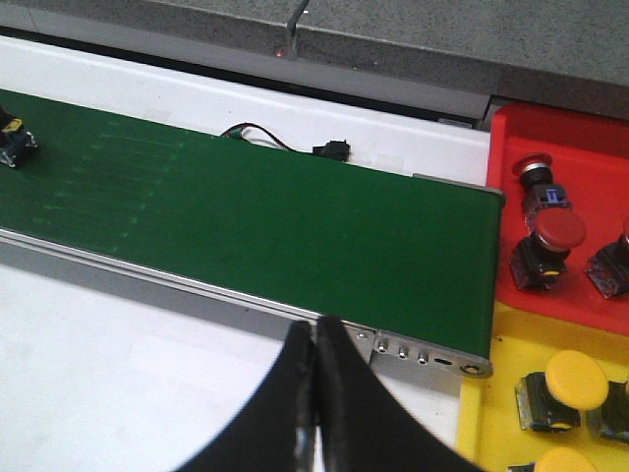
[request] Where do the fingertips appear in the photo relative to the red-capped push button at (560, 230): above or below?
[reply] below
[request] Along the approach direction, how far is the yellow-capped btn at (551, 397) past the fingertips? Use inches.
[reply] 6.8 inches
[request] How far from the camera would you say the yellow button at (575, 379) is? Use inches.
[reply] 12.2 inches
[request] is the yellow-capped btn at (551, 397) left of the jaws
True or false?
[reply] false
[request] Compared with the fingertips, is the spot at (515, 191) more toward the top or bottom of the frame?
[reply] top
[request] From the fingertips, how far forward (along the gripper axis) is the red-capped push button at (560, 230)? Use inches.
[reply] 10.1 inches
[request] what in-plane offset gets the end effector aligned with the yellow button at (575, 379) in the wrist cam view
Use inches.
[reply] right: 6.4 inches / down: 5.1 inches
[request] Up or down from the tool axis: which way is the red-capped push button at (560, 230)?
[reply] down
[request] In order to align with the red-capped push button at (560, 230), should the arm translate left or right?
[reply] right
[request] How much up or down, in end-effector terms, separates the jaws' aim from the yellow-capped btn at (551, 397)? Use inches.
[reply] down: 6.1 inches
